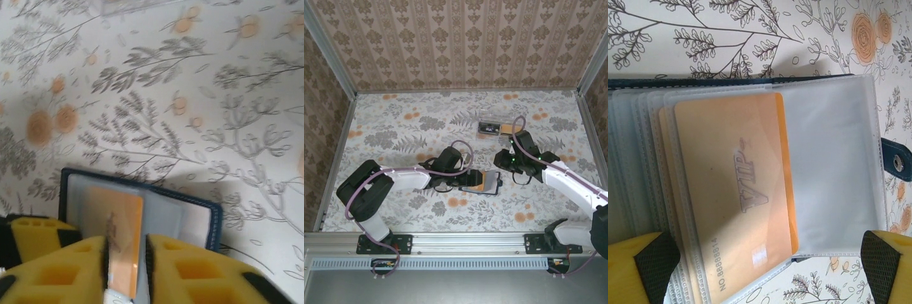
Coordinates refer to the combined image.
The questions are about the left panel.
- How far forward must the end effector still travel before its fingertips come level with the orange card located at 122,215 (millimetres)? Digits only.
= 91
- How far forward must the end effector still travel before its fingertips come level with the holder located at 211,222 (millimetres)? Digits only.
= 61
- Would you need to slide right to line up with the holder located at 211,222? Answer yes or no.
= yes
